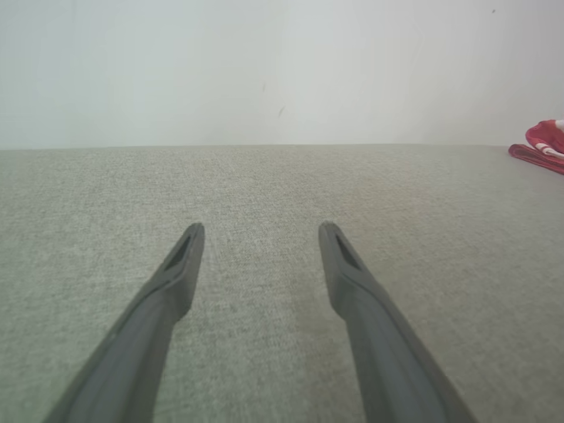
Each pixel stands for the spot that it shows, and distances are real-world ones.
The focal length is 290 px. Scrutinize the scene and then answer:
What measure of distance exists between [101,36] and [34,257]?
348 mm

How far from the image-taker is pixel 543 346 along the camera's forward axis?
0.116 meters

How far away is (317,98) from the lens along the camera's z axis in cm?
48.9

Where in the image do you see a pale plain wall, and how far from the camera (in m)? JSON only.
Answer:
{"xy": [234, 70], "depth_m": 0.417}

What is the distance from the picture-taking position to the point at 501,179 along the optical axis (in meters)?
0.291

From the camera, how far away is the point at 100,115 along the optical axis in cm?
37.4

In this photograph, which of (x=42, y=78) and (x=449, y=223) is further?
(x=42, y=78)

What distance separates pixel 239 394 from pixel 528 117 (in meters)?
0.934

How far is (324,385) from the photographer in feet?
0.289

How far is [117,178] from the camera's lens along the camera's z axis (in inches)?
7.14

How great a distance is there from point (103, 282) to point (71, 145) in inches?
14.67

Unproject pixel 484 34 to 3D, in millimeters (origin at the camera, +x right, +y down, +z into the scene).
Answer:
(381, -334, 556)

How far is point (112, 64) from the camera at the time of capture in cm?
35.3

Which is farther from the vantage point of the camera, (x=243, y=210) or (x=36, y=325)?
(x=243, y=210)

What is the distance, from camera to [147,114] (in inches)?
15.65

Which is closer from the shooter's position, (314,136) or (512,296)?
(512,296)

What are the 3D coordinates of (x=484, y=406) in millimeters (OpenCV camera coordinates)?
(67, 64, 92)

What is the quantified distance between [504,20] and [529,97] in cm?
22.3
